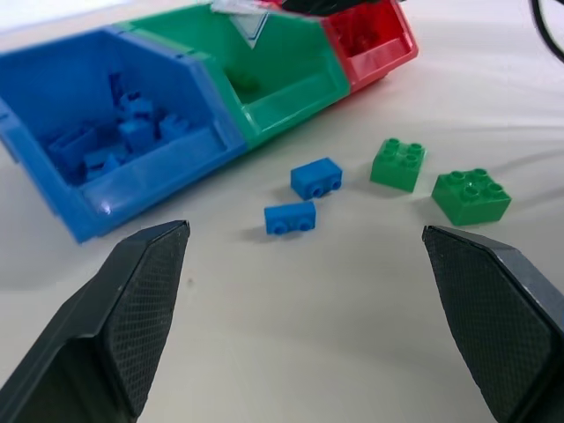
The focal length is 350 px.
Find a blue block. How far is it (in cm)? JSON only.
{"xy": [312, 180], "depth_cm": 23.8}
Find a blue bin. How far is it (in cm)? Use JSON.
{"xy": [102, 136], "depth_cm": 28.8}
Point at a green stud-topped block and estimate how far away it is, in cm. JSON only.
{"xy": [471, 198], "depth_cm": 21.2}
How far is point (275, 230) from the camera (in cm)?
21.8
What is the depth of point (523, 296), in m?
0.06
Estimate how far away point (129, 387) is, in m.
0.06
